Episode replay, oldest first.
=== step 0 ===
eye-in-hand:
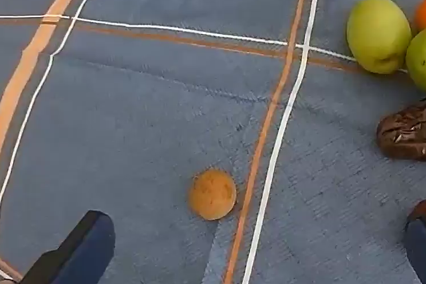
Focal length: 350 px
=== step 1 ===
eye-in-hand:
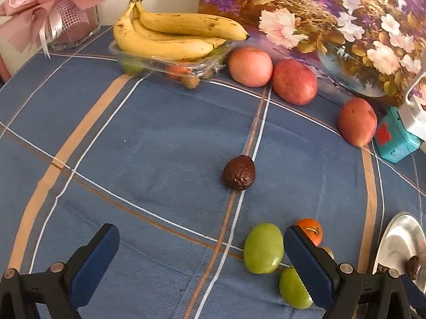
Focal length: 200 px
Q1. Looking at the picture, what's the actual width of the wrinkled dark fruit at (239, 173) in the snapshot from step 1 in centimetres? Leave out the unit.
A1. 3.4

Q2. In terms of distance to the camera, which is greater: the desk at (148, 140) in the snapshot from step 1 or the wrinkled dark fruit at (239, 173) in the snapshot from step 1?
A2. desk

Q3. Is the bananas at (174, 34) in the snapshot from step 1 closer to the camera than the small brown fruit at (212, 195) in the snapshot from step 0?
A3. no

